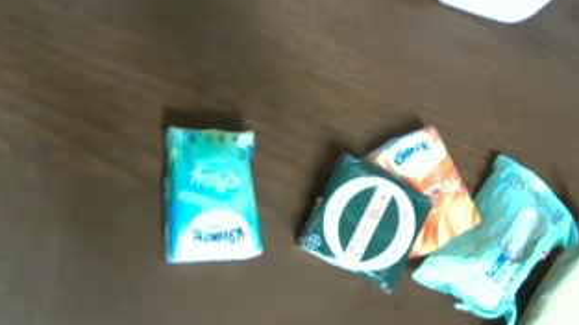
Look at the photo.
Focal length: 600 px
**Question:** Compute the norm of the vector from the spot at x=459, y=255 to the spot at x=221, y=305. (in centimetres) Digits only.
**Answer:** 15.4

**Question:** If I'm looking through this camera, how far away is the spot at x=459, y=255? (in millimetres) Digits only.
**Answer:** 385

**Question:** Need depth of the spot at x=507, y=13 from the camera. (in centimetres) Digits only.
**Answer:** 47.9

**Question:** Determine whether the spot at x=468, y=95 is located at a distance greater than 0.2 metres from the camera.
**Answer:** Yep

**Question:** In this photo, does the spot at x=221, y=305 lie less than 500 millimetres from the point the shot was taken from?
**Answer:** Yep

